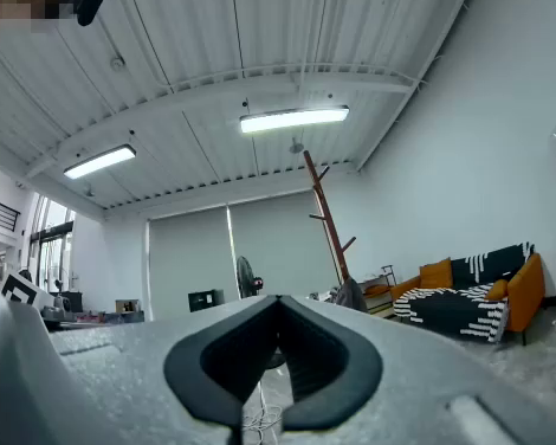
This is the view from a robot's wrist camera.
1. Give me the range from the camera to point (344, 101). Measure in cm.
188 cm
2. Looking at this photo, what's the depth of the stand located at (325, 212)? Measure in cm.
85 cm
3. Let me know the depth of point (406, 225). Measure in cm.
239 cm
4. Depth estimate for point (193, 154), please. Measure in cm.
233 cm
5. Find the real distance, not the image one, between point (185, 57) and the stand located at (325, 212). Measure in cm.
173 cm
